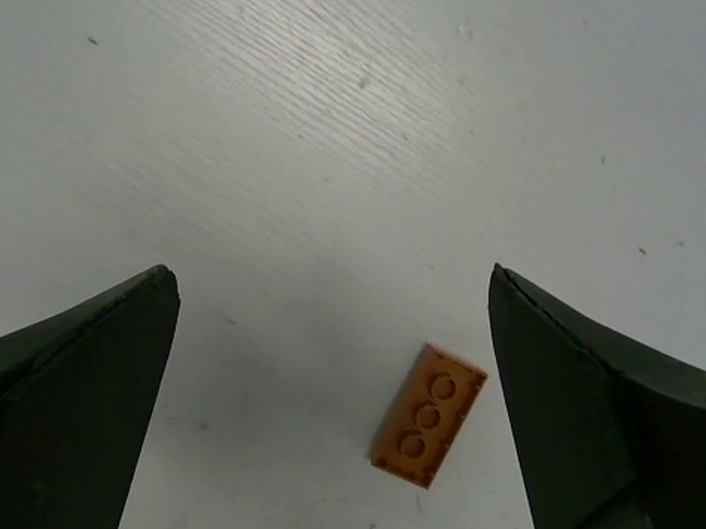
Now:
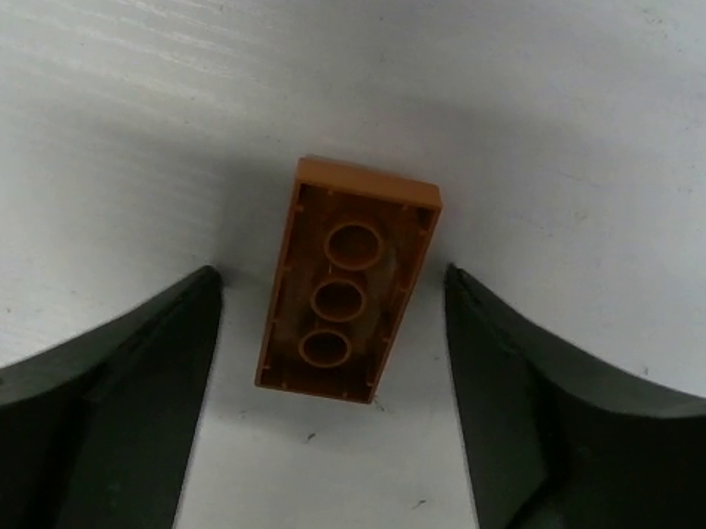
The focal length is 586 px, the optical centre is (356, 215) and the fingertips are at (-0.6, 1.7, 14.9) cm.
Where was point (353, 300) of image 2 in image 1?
[436, 418]
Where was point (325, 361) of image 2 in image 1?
[414, 453]
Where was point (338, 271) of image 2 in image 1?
[432, 400]
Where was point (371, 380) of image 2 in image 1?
[433, 472]
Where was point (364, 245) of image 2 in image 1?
[447, 387]
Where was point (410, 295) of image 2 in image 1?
[464, 419]
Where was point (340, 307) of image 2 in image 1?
[427, 422]
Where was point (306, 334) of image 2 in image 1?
[408, 435]
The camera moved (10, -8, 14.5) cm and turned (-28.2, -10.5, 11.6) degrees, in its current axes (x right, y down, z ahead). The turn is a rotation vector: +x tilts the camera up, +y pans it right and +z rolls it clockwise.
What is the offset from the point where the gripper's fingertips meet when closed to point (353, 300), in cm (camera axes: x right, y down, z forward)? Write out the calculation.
Same point in image 1: (436, 418)
Lens distortion: small
With the camera's turn undone = (436, 418) rotated by (28.2, 10.5, -11.6) degrees = (556, 93)
Shift in y = 93 - 300 = -207 px
Pixels from centre = 93 - 215 = -122 px
Depth = (focal length · move down - pixels from centre · move ahead) / shift = (586 · (-8) - (-122) · 14.5) / (-207) = (-4688 - (-1769)) / (-207) = -2919 / (-207) = 14.1 cm
Right of the camera = (x - centre x) · depth / focal length = (353 - 356) · 14.1 / 586 = -0.1 cm
Down from the camera = (y - centre y) · depth / focal length = (300 - 215) · 14.1 / 586 = 2.0 cm
Offset = (right, down, depth) - fingertips = (-0.1, 2.0, 14.1) - (-0.6, 1.7, 14.9) = (0.5, 0.3, -0.8) cm
Between the fingers? yes
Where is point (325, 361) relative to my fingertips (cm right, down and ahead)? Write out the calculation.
Same point in image 1: (414, 453)
Lens distortion: small
With the camera's turn undone = (414, 453) rotated by (28.2, 10.5, -11.6) degrees = (537, 130)
Shift in y = 130 - 361 = -231 px
Pixels from centre = 130 - 215 = -85 px
Depth = (focal length · move down - pixels from centre · move ahead) / shift = (586 · (-8) - (-85) · 14.5) / (-231) = (-4688 - (-1232.5)) / (-231) = -3455.5 / (-231) = 15.0 cm
Right of the camera = (x - centre x) · depth / focal length = (325 - 356) · 15.0 / 586 = -0.8 cm
Down from the camera = (y - centre y) · depth / focal length = (361 - 215) · 15.0 / 586 = 3.7 cm
Offset = (right, down, depth) - fingertips = (-0.8, 3.7, 15.0) - (-0.6, 1.7, 14.9) = (-0.2, 2.0, 0.1) cm
Between the fingers? maybe
